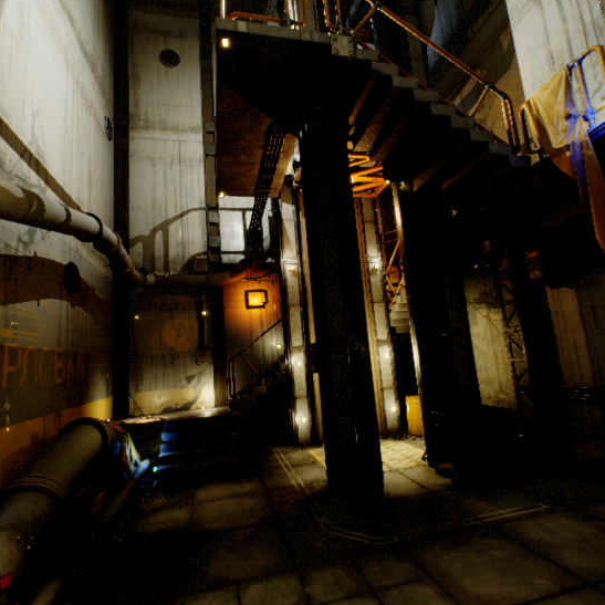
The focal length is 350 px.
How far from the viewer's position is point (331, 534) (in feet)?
17.9

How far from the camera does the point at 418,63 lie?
9.66m

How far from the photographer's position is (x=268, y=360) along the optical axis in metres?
13.9

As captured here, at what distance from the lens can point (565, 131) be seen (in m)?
6.15

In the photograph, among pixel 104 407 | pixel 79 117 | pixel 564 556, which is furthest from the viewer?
pixel 104 407

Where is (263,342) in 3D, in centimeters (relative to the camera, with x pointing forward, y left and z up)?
(1402, 153, -158)

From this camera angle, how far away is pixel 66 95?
9.39m

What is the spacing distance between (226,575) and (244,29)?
8281 mm

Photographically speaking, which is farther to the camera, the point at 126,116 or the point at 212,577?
the point at 126,116

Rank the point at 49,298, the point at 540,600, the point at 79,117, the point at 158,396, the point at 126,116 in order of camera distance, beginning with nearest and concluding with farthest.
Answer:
the point at 540,600 → the point at 49,298 → the point at 79,117 → the point at 158,396 → the point at 126,116

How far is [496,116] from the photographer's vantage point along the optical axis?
10119 millimetres

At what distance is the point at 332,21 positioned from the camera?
9.62m

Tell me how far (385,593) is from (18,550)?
432cm

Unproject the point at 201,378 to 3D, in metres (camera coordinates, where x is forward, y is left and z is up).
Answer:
(13.26, 3.77, -2.86)

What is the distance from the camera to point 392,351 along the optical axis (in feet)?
40.5

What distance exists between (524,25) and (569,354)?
27.5 feet

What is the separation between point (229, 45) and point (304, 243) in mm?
6708

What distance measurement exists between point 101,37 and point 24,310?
37.5 ft

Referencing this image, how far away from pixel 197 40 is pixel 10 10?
35.0 feet

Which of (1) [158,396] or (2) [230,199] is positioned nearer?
(1) [158,396]

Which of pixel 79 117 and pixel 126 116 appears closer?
pixel 79 117

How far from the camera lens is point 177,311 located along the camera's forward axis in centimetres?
1348

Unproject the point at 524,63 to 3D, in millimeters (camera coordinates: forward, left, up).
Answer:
(9134, -5745, 6171)
